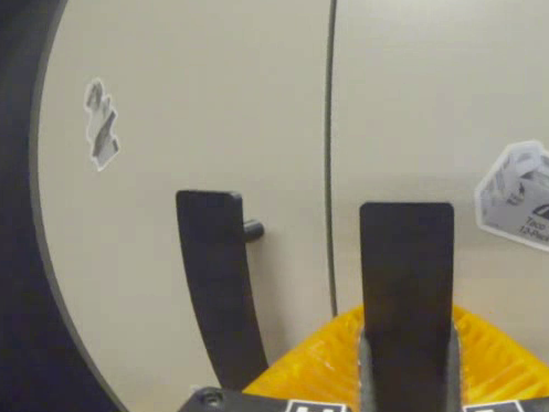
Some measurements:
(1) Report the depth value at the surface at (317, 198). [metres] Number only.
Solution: 0.149
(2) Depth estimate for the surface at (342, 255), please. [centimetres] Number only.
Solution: 14.8
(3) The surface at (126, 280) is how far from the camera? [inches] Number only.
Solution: 8.4
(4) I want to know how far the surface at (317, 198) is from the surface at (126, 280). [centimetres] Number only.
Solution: 14.8
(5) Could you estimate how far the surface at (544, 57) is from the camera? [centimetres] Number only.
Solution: 9.7
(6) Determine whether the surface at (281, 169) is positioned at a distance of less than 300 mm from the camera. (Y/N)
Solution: Y
